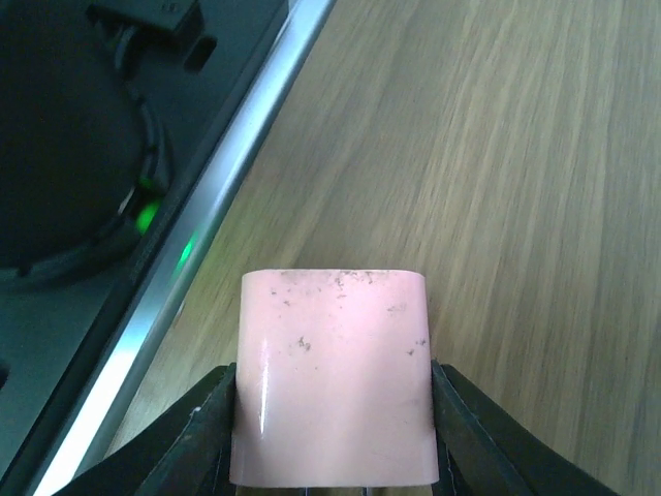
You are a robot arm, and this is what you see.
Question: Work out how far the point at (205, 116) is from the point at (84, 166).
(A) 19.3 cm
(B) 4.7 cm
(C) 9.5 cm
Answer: B

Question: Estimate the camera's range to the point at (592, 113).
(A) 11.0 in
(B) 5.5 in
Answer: B

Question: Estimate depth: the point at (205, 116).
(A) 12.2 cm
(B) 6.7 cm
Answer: A

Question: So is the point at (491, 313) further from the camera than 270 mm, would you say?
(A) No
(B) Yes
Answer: A

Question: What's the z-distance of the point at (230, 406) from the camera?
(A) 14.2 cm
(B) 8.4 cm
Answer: B

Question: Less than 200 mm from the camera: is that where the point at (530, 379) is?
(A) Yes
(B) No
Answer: A

